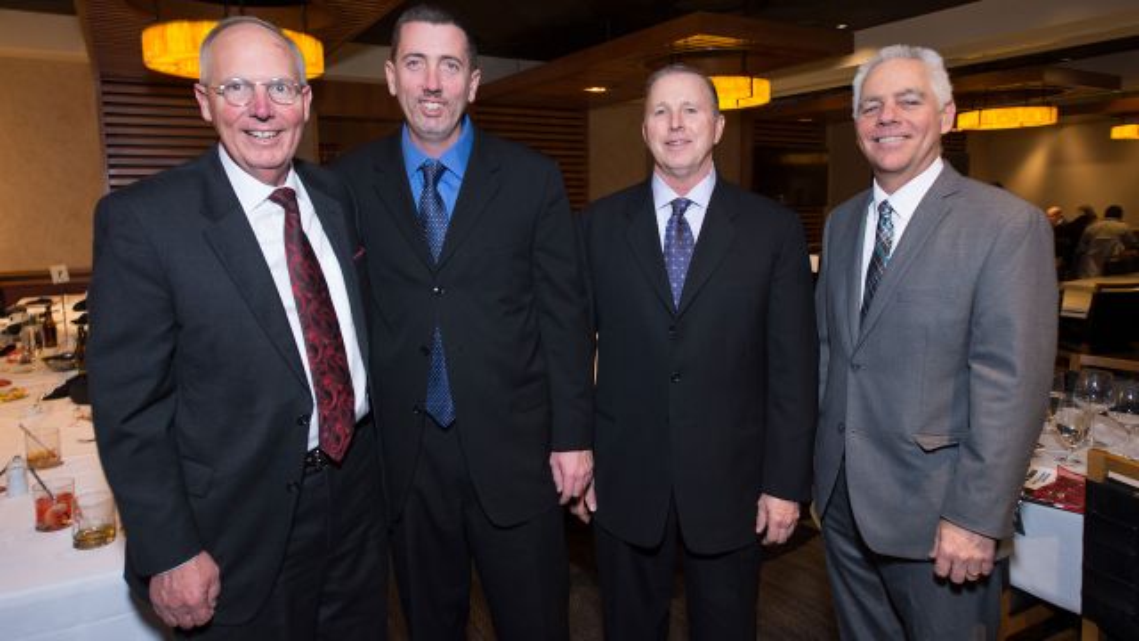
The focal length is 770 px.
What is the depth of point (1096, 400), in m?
2.961
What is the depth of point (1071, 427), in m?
2.719
